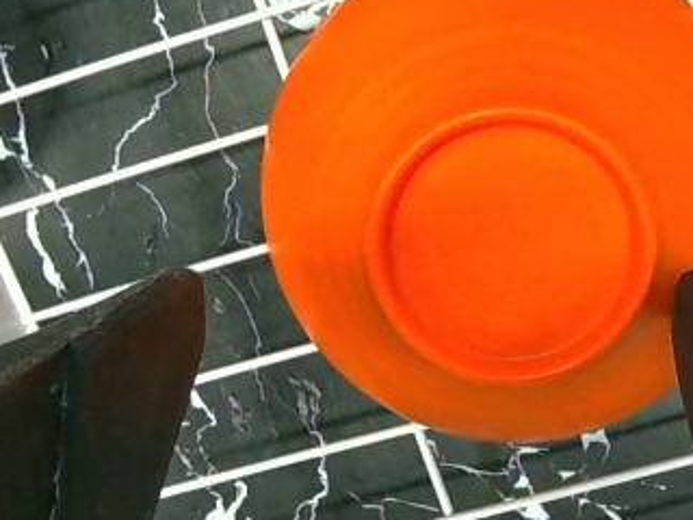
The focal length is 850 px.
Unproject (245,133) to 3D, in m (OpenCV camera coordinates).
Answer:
(-0.028, -0.036, 0.247)

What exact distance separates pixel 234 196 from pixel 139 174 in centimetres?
2.8

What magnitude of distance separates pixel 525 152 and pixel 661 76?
33mm

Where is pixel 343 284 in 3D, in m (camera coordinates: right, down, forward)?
(0.000, 0.005, 0.166)

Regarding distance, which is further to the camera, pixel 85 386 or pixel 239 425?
pixel 239 425

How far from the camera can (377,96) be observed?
156 mm

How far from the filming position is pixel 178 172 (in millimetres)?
255

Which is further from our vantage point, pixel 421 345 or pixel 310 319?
pixel 310 319

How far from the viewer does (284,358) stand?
264 mm

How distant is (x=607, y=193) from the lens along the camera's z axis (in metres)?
0.14

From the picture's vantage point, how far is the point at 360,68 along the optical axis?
6.33 inches

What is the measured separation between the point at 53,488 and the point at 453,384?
0.275 ft

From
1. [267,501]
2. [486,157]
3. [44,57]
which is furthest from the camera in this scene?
[267,501]

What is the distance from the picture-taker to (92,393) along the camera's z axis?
11.1 cm

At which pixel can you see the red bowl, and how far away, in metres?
(512, 187), 0.138 metres

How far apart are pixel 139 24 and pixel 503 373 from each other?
157 mm

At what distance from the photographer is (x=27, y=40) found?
0.832ft

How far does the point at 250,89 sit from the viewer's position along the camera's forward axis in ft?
0.80
